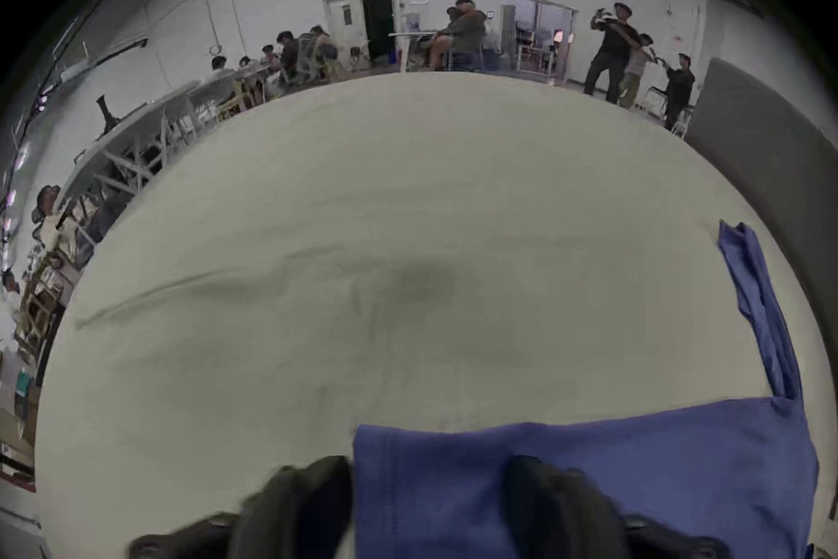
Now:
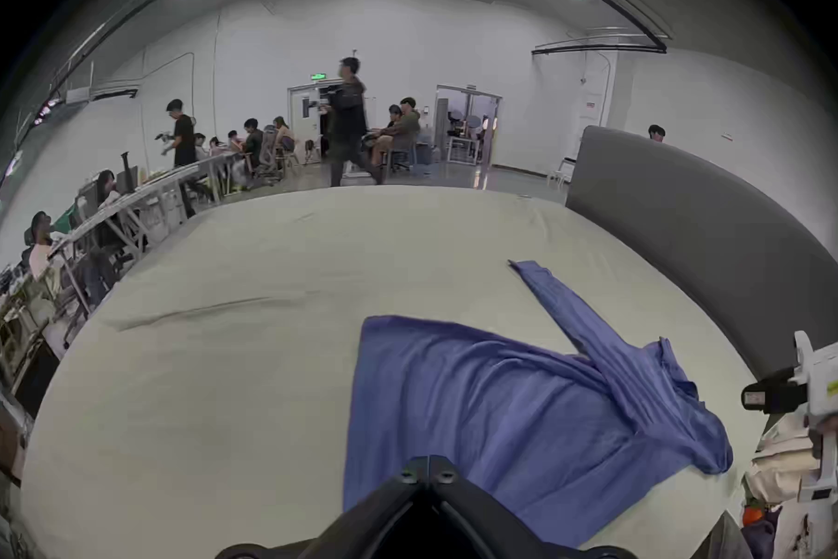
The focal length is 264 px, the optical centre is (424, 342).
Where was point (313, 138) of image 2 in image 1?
[359, 45]
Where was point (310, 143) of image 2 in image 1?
[356, 50]
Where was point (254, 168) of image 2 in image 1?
[291, 78]
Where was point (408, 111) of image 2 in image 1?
[470, 11]
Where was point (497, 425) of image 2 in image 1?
out of view
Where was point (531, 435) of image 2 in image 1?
out of view
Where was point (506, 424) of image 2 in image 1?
out of view
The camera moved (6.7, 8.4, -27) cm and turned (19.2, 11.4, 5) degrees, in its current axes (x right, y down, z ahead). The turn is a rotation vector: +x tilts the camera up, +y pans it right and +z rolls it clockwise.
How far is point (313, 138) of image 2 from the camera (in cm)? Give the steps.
Match in image 1: (359, 45)
Lens distortion: too large to triangulate
Depth: about 468.0 cm
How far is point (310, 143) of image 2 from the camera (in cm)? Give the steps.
Match in image 1: (356, 50)
Lens distortion: too large to triangulate
Depth: about 461.8 cm
